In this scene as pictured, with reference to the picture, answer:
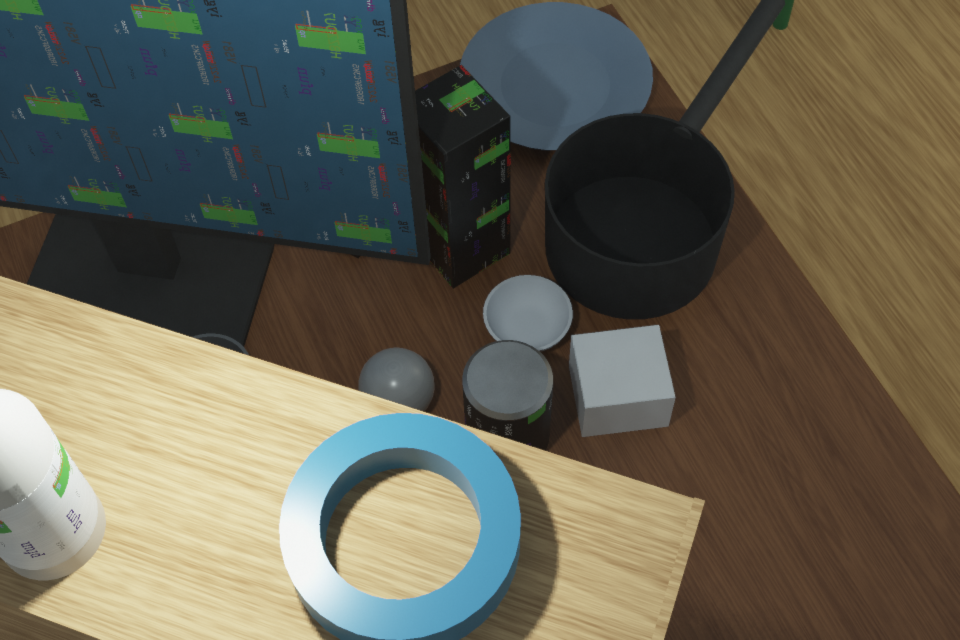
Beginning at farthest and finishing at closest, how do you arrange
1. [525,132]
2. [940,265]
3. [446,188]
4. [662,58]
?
[662,58] > [940,265] > [525,132] > [446,188]

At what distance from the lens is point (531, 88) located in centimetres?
135.1

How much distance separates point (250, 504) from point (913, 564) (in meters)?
0.658

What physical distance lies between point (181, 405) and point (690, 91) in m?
1.739

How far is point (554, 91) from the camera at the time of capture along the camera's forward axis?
134.9cm

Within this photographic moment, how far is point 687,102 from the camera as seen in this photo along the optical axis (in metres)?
2.261

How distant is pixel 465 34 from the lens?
7.713ft

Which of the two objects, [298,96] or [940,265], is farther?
[940,265]

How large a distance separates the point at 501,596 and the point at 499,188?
1.938 ft

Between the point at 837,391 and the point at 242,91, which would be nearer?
the point at 242,91

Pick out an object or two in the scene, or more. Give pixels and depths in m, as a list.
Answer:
- box (621, 380): 1.116 m
- can (509, 392): 1.053 m

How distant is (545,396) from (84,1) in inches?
17.96

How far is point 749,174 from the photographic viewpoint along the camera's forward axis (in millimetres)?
2181

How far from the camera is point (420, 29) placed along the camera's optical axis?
2.359 metres

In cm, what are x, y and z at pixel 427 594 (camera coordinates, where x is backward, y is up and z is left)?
(-59.6, -12.5, 2.4)

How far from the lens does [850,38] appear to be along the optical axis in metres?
2.329

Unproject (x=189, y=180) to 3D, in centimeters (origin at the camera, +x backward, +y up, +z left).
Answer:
(-106.5, 11.4, 23.7)

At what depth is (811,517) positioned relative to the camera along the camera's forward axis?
1111 millimetres
